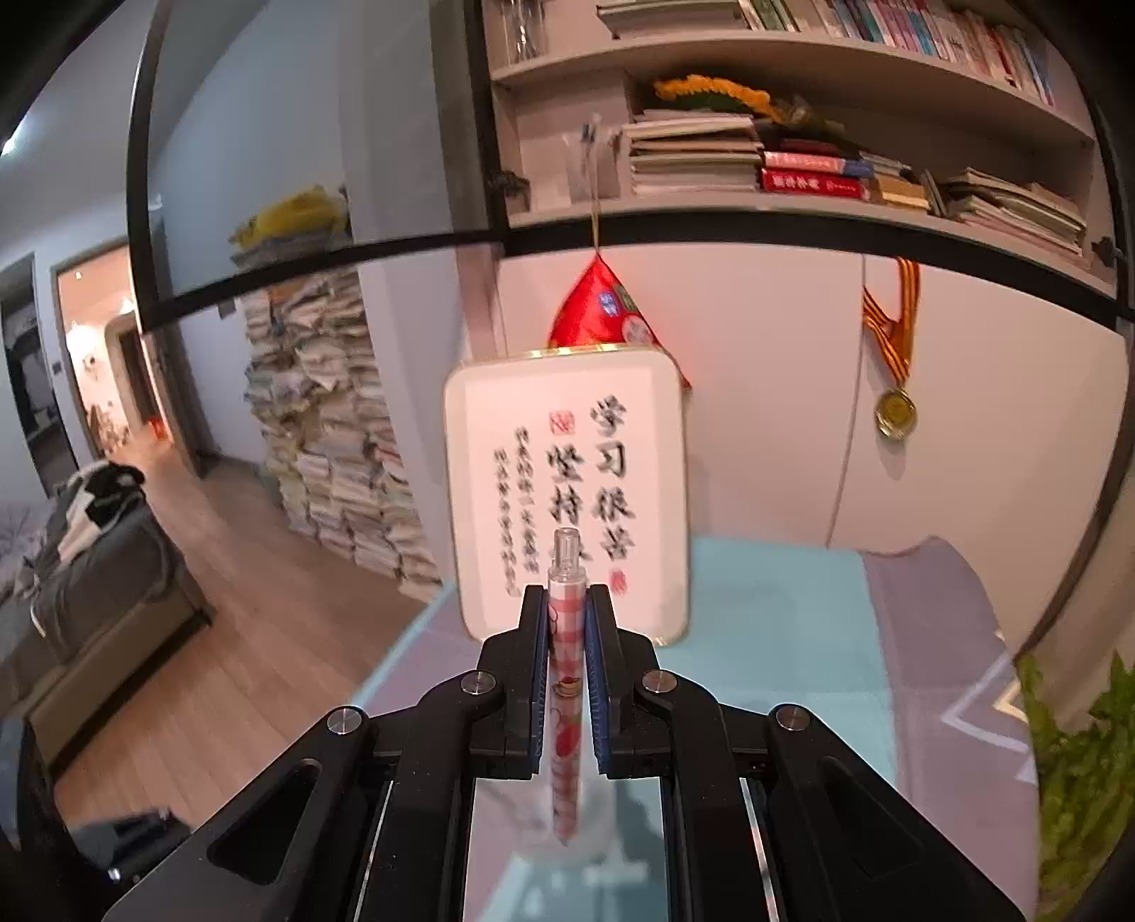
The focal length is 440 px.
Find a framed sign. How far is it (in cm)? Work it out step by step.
Position in the image: (561, 437)
Edges: (451, 504), (685, 490)
Span in pixels = sqrt((685 - 451)**2 + (504 - 490)**2) = 234 px
Actual span ~ 18.8 cm
Distance from the camera = focal length * actual span / span in pixels = 440 * 18.8 / 234 = 35.4 cm
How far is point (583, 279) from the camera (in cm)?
51.6
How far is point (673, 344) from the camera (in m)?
0.551
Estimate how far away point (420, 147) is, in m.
0.453
